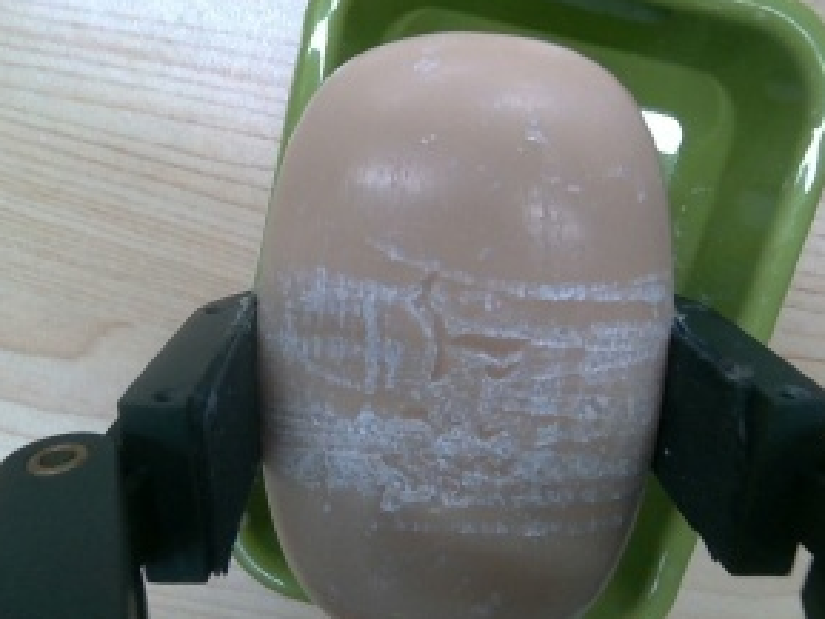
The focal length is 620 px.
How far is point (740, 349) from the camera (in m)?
0.078
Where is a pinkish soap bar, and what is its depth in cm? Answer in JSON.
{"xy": [466, 303], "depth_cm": 7.2}
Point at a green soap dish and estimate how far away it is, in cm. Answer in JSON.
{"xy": [757, 132], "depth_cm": 11.6}
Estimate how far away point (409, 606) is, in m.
0.081
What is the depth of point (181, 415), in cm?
6.5
